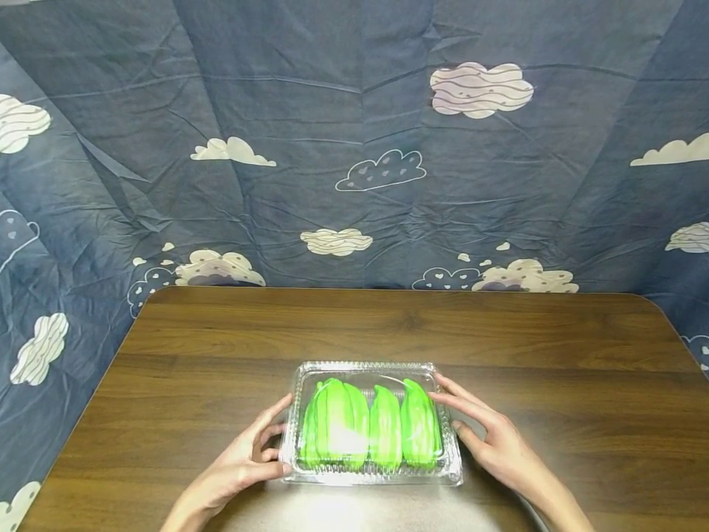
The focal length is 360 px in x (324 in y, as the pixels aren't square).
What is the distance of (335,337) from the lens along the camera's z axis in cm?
64.6

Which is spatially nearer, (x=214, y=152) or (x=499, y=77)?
(x=499, y=77)

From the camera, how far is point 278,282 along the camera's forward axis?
2.360 ft

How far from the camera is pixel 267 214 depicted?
58.5 centimetres

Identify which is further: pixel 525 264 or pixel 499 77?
pixel 525 264

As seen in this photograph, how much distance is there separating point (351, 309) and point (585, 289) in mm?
446

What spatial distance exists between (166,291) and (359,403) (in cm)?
47.4

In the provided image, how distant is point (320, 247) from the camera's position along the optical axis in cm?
63.1

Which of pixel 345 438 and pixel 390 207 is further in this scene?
pixel 390 207

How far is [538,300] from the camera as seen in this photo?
0.692 meters

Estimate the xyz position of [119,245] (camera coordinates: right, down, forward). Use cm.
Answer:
(-41.3, -4.1, 61.3)

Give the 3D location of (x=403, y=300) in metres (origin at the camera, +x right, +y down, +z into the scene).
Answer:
(0.094, 0.075, 0.698)

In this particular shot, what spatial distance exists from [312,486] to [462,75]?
2.000ft

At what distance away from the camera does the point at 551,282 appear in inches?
26.62

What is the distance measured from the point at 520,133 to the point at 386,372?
0.402m

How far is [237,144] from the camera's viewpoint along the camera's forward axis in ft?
1.641

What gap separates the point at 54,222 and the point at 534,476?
2.357ft

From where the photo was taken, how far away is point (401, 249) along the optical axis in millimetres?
665

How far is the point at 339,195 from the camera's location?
1.775 ft

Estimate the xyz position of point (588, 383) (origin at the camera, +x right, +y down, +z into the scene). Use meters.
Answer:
(0.368, 0.205, 0.580)

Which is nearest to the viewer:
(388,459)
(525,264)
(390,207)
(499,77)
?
(499,77)

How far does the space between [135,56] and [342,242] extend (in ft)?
1.279

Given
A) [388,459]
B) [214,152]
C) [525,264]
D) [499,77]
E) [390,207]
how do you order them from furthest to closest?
1. [525,264]
2. [390,207]
3. [214,152]
4. [388,459]
5. [499,77]
